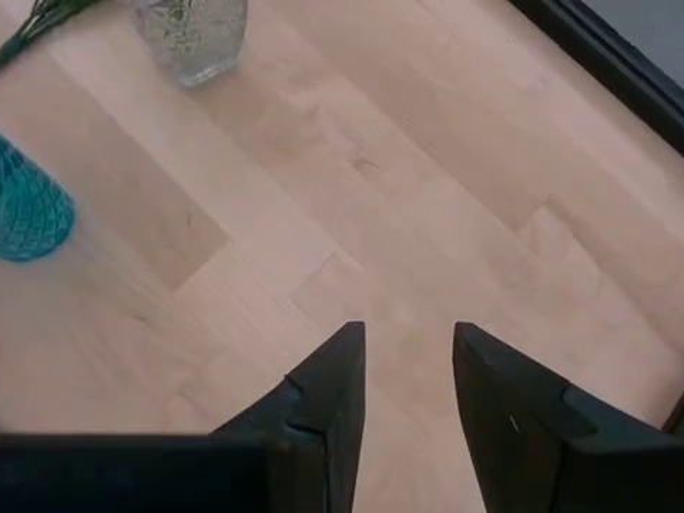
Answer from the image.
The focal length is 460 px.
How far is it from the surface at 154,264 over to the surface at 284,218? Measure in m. Estimated: 0.08 meters.
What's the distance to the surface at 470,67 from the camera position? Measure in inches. 14 inches, roughly.
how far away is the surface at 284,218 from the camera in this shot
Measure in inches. About 12 inches from the camera.
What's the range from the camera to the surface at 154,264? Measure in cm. 29 centimeters or so.
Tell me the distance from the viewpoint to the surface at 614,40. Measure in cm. It's roughly 35 centimeters from the lens.
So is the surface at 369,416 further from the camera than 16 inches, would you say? No.
